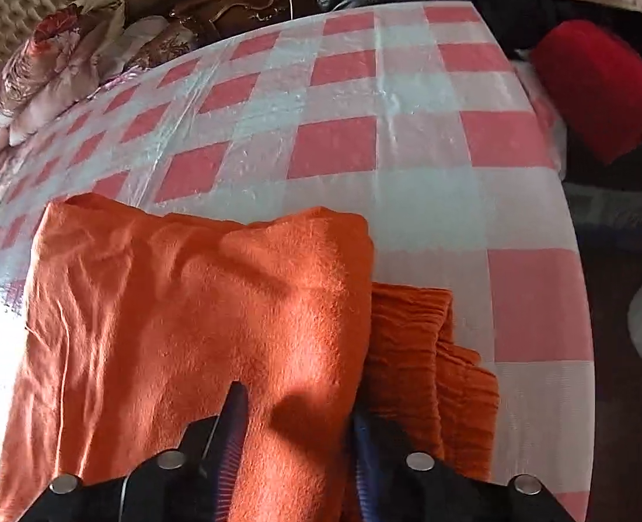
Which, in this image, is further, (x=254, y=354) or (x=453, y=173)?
(x=453, y=173)

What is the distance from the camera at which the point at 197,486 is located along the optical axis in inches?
2.55

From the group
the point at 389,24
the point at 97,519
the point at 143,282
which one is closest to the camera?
the point at 97,519

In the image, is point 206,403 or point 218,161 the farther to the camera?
point 218,161

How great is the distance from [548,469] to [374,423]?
8.3 centimetres

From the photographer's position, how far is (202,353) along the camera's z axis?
13.9cm

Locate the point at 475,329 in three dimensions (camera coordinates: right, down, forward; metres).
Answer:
(0.066, 0.027, 0.141)

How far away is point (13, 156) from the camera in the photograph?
1092 mm

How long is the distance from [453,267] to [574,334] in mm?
65

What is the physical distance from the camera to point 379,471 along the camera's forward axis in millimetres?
71

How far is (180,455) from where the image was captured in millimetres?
69

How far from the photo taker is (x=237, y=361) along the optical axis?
0.429 feet

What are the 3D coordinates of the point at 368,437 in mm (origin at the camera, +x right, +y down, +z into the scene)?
(13, 45, 84)

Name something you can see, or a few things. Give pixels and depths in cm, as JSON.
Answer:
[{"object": "checked cloth", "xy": [353, 111], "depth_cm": 24.0}]

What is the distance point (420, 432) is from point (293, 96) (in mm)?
261

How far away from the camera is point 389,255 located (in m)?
0.172

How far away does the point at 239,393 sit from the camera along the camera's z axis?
10.7cm

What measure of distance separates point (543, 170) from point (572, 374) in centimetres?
11.3
